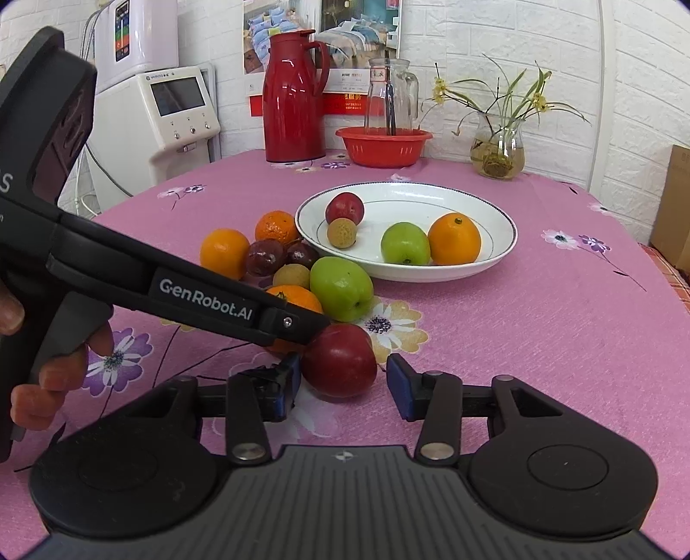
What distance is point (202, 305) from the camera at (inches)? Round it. 4 in.
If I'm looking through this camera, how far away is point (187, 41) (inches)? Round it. 26 in.
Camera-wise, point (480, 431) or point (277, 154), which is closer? Point (480, 431).
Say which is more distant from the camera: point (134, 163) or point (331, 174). Point (134, 163).
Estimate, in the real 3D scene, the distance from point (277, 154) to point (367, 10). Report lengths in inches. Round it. 15 in.
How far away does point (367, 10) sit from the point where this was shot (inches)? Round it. 20 in.
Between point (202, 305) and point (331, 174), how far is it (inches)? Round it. 19 in.
